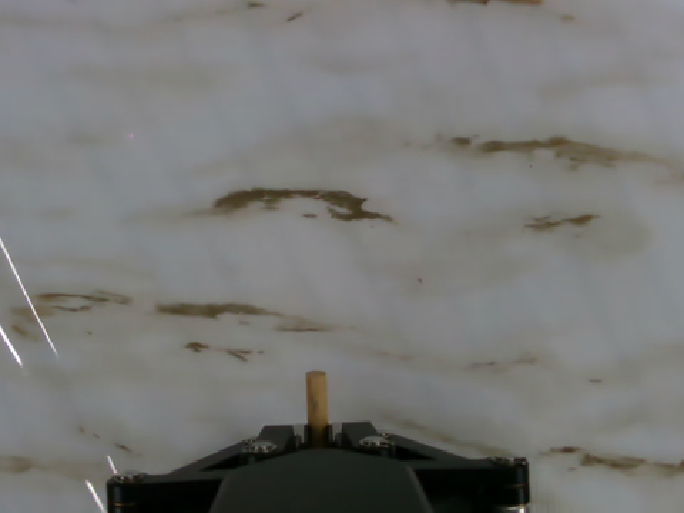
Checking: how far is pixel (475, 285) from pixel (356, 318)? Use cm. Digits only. 7.7
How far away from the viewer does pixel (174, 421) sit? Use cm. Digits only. 40.3
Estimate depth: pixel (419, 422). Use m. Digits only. 0.411
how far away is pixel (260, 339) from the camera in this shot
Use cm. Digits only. 40.2
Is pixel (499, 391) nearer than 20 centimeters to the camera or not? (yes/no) no
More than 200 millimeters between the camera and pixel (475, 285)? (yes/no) yes
